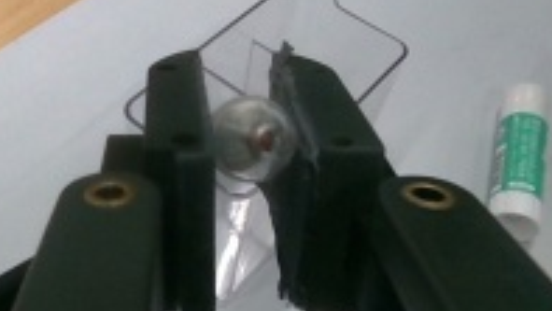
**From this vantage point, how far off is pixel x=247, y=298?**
29.5 cm

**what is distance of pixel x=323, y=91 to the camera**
10.9 cm

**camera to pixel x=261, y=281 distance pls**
30.2 cm

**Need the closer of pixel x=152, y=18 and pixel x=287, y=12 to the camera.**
pixel x=287, y=12

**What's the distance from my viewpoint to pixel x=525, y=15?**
45.8 cm

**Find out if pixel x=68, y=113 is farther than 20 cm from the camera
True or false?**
true

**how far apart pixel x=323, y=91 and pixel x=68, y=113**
27.0 cm

